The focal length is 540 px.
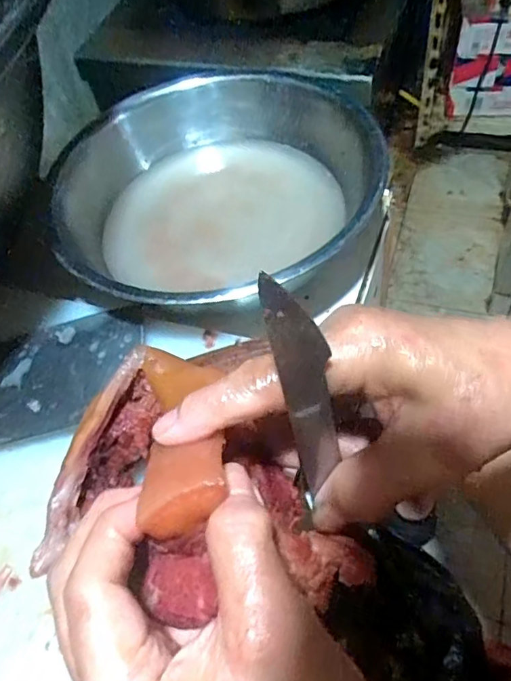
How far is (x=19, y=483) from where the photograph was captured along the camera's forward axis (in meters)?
0.373

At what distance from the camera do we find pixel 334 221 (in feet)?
1.608

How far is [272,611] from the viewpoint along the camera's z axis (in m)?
0.160

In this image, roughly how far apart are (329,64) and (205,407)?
1060 millimetres

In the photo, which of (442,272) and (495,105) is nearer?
(442,272)

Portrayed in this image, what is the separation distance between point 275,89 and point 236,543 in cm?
46.4

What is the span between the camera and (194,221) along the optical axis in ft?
1.665

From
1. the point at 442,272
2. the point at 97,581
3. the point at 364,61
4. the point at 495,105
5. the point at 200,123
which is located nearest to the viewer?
the point at 97,581

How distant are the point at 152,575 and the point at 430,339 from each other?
13.3cm

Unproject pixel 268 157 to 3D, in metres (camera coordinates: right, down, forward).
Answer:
(0.013, -0.185, 0.543)

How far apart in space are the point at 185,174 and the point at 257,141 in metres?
0.081

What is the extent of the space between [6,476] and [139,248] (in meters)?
0.223

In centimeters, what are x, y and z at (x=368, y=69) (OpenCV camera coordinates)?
(22.5, -54.0, 107.1)

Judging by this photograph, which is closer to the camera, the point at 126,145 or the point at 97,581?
the point at 97,581

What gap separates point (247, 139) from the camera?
54.4cm

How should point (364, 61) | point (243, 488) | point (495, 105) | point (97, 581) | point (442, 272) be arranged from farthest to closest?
1. point (495, 105)
2. point (442, 272)
3. point (364, 61)
4. point (243, 488)
5. point (97, 581)

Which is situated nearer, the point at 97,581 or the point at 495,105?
the point at 97,581

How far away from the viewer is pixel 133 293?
1.257 ft

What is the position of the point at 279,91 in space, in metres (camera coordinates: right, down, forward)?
(0.023, -0.240, 0.519)

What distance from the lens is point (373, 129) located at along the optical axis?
1.529ft

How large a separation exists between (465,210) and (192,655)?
1471 millimetres

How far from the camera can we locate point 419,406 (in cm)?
19.5

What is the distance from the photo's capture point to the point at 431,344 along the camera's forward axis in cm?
19.6
